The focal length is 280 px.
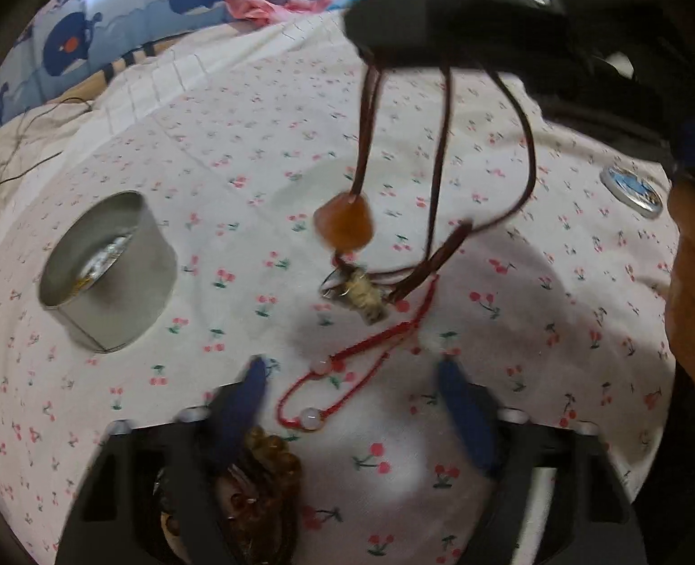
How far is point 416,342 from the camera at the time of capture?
0.126 m

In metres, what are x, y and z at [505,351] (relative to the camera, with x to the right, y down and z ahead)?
(0.078, 0.034, 0.119)

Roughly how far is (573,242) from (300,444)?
23.1 centimetres

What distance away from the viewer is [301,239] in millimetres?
165

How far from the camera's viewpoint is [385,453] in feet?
0.329

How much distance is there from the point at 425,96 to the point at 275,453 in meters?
0.379

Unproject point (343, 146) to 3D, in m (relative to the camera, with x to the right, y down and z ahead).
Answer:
(-0.003, -0.110, 0.207)

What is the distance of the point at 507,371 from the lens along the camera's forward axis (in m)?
0.113

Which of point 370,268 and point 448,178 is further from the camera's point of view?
point 448,178

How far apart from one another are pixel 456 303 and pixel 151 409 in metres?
0.171

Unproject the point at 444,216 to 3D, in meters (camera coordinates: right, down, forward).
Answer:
(0.067, -0.046, 0.181)

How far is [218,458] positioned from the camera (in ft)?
0.203

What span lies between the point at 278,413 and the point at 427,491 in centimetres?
7.5

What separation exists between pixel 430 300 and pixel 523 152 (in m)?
0.234

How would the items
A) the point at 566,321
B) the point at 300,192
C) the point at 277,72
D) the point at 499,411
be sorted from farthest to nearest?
the point at 277,72 > the point at 300,192 > the point at 566,321 > the point at 499,411

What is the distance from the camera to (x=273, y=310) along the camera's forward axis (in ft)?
0.472

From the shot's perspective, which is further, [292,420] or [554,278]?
[554,278]

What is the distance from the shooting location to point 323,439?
0.108 m

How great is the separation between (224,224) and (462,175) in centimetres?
19.2

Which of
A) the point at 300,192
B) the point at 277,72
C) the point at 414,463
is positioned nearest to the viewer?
the point at 414,463

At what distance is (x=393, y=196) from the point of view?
7.76 inches

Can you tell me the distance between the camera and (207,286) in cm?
14.9

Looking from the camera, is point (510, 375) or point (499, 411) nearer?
point (499, 411)
